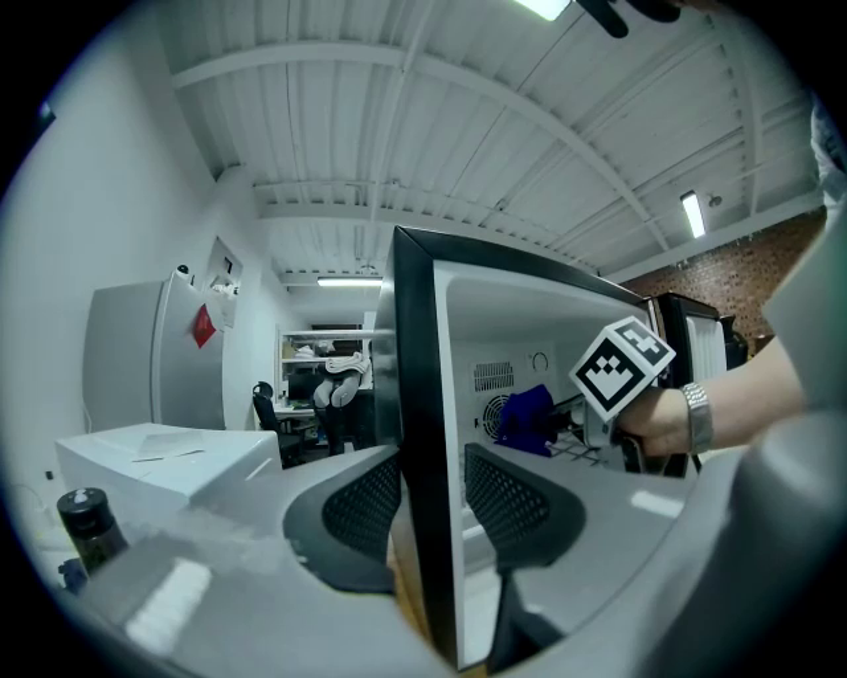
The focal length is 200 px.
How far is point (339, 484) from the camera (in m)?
0.059
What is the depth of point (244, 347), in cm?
155.9
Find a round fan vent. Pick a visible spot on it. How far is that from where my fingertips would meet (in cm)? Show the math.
Where the fingertips would meet: at (444, 437), depth: about 11.0 cm
Round fan vent: at (492, 411), depth: about 33.1 cm
Forward = object depth - fingertip depth = 33.1 - 11.0 = 22.1 cm
Right of the fingertips: about 10.0 cm
Down from the fingertips: about 6.2 cm
Distance = sqrt(forward^2 + right^2 + down^2) = sqrt(22.1^2 + 10.0^2 + 6.2^2) = 25.0 cm
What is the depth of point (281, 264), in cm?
257.6
